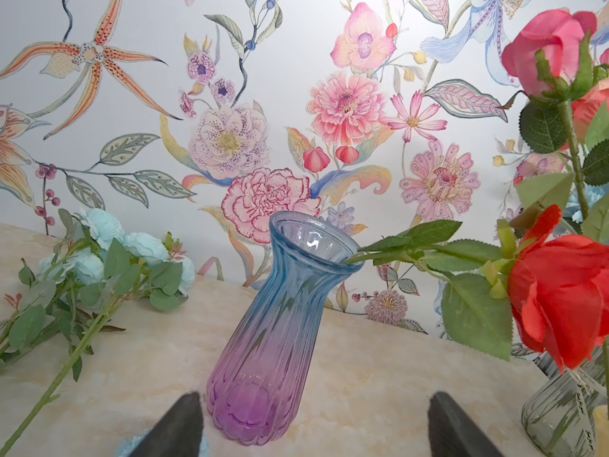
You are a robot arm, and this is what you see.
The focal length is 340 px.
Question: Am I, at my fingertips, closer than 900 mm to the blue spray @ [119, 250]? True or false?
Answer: True

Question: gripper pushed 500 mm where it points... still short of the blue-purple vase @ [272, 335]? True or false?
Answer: False

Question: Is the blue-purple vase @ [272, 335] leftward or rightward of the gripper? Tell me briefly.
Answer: Left, I think.

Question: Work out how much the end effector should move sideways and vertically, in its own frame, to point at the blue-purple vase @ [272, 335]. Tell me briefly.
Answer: Shift 42 mm left and 152 mm down.

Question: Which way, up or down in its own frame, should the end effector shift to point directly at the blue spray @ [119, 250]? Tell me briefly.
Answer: Go down.

